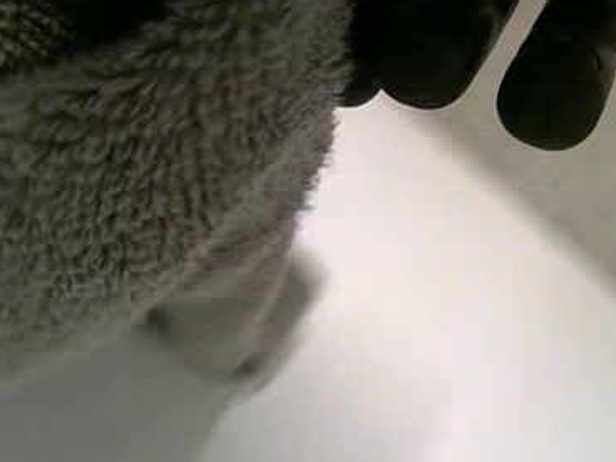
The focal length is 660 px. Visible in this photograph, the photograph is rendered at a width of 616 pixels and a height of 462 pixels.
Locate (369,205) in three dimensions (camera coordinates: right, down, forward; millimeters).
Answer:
(49, -22, 530)

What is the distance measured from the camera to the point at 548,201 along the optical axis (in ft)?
2.295

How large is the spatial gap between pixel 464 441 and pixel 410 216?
215 mm

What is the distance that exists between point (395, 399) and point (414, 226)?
192mm

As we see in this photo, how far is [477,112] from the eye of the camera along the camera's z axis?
28.34 inches

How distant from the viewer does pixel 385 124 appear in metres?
0.672

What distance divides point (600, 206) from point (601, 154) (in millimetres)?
54

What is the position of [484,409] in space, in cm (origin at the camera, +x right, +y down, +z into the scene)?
(10.9, 10.9, 41.5)

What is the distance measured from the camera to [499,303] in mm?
521

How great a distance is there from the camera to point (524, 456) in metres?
0.399

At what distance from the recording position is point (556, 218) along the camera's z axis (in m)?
0.699

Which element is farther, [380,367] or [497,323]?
[497,323]

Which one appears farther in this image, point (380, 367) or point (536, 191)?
point (536, 191)

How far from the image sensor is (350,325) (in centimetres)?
41.7

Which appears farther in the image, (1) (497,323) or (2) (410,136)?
(2) (410,136)

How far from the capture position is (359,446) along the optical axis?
1.139 feet

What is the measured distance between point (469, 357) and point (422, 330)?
3.7cm

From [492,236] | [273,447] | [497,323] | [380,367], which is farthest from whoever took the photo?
[492,236]

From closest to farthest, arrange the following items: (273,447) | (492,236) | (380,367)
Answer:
1. (273,447)
2. (380,367)
3. (492,236)

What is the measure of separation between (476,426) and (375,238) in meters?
0.157

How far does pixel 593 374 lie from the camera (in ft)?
1.684

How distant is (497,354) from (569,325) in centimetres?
12.6

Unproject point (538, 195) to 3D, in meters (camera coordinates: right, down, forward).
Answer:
(0.249, -0.039, 0.704)
